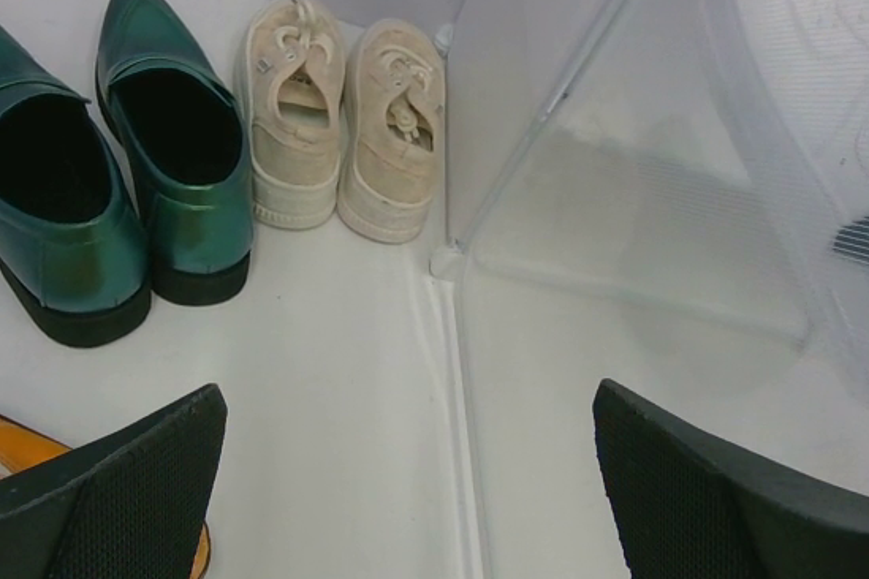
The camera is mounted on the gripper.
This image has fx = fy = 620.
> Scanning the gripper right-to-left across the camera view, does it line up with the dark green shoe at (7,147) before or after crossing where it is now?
After
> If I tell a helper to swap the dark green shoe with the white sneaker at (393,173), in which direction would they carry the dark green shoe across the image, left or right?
Right
